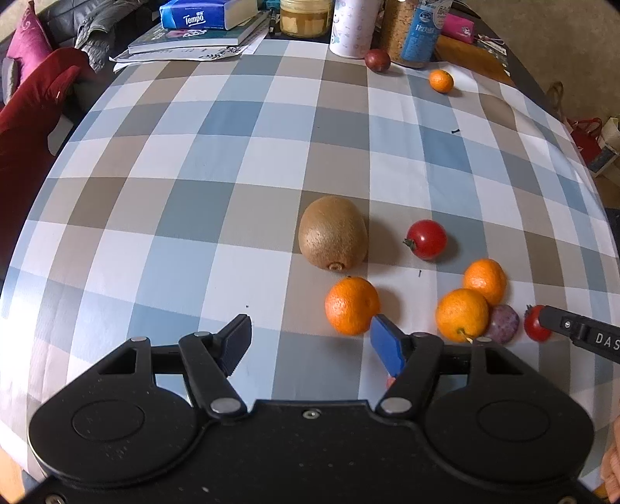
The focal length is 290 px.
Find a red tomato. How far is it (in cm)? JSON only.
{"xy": [427, 239], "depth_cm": 22.1}
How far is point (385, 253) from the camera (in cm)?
24.1
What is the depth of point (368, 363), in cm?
20.4
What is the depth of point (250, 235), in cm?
24.0
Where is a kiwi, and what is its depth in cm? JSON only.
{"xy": [332, 235], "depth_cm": 19.6}
